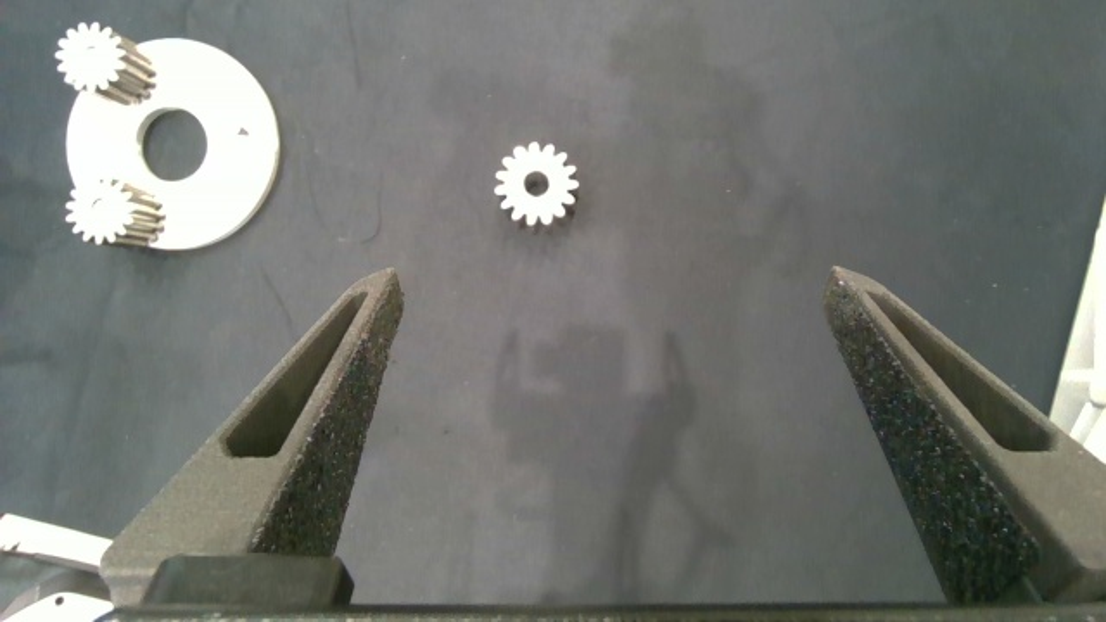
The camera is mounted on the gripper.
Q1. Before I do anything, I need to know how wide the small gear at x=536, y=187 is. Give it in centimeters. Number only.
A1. 4.7

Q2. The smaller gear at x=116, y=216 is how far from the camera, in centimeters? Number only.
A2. 34.0

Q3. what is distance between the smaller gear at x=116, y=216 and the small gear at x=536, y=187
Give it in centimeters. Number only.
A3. 25.8

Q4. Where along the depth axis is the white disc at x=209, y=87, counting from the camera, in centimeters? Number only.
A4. 36.7

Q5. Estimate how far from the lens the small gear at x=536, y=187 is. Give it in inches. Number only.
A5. 14.1

